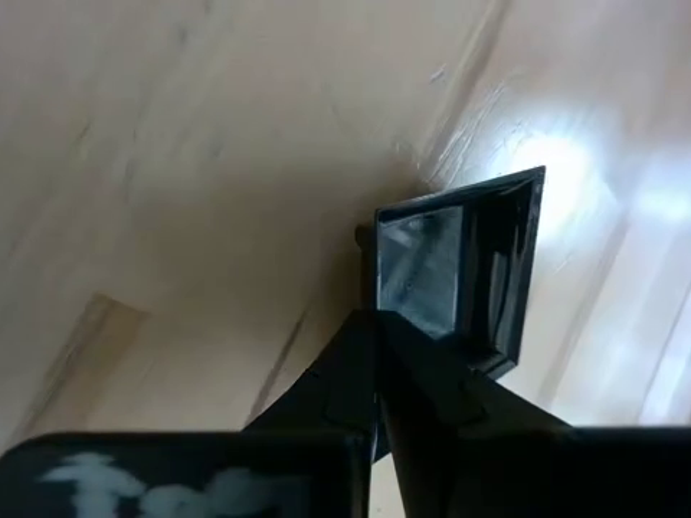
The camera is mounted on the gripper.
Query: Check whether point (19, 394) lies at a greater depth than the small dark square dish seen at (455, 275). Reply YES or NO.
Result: NO
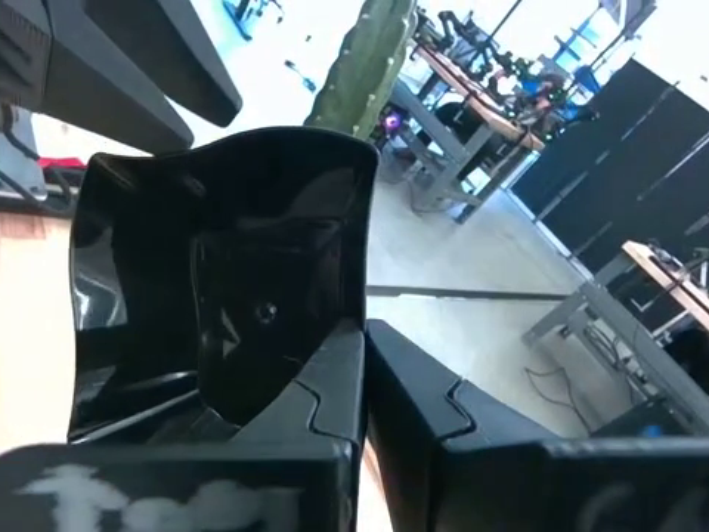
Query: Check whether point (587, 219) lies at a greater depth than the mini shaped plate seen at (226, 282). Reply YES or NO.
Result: YES
